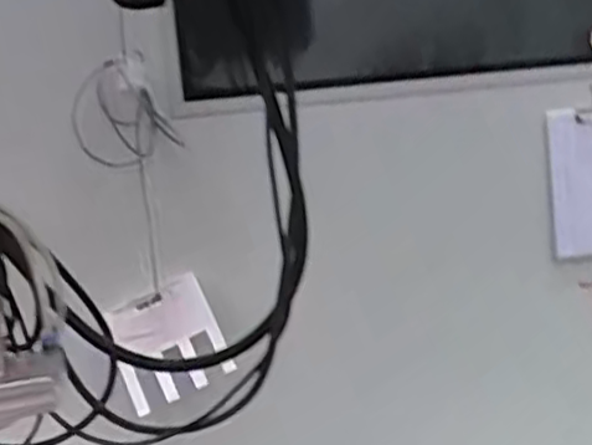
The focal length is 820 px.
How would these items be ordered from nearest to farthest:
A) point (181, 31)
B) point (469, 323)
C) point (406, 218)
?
point (406, 218)
point (469, 323)
point (181, 31)

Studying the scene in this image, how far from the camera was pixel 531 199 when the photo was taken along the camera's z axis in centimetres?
177.3

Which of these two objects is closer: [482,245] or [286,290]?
[286,290]

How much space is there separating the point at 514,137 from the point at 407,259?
36.5 cm

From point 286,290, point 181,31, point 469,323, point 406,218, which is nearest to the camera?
point 286,290

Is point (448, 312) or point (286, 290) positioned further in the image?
point (448, 312)

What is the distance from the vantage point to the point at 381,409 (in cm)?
177.9

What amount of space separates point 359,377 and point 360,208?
41.5 cm

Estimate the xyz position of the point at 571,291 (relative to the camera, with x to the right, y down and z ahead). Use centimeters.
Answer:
(61.4, 15.3, 182.1)

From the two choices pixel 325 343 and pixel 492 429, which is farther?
pixel 492 429

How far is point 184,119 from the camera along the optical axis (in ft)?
5.574

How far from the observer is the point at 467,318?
5.817ft

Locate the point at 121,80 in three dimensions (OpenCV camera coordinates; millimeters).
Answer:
(-348, -283, 1640)

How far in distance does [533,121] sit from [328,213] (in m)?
0.579

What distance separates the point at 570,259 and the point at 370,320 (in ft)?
1.596

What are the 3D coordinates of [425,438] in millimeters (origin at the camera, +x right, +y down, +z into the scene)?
(287, 478, 1820)

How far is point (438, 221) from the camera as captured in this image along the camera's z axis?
1.653 meters

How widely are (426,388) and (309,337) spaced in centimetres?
34.0

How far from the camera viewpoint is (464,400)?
1.820 metres

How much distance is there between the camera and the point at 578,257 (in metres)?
1.801

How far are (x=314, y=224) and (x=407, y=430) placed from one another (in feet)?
1.983

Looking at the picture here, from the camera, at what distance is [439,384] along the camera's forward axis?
1.801m

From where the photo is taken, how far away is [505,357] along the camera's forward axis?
5.977 ft
